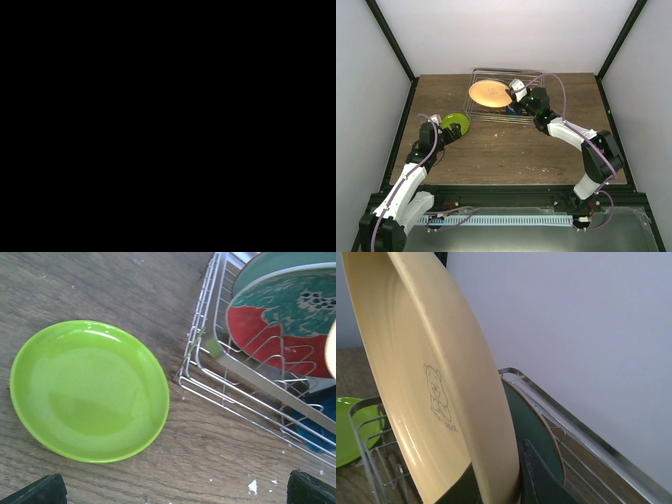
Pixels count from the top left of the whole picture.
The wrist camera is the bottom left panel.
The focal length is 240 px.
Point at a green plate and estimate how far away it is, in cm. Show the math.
Pixel: (90, 389)
Edge pixels: (10, 391), (169, 391)
Span in pixels = 169 - 10 = 159 px
Actual span ≈ 14.9 cm
Distance from the camera = focal length · actual span / span in pixels = 240 · 14.9 / 159 = 22.5 cm
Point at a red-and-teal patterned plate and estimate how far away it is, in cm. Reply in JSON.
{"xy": [289, 320], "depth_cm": 29.4}
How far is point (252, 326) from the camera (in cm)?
32.4
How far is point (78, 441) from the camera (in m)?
0.21
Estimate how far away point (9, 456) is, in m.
0.19
